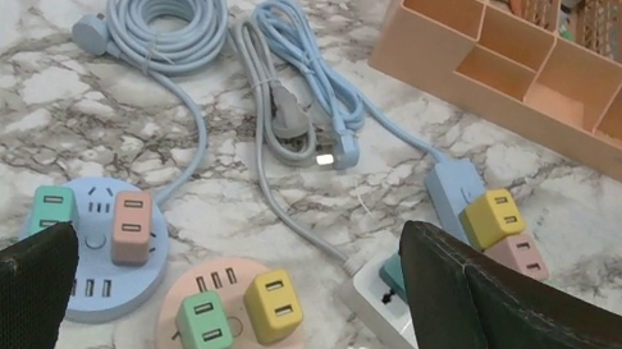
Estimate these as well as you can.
Suppose the camera were aimed squarely at the teal plug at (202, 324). Which way, left or right, should it pan to center the white power strip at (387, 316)?

right

Were the yellow charger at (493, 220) swapped with the teal plug, would the yellow charger move toward the left side of the frame?

yes

Reading the image from its top edge downward, does the teal plug come before the yellow charger?

no

If the white power strip should be pushed away from the yellow charger, do the fingers go on its left or right side in the camera image?

right

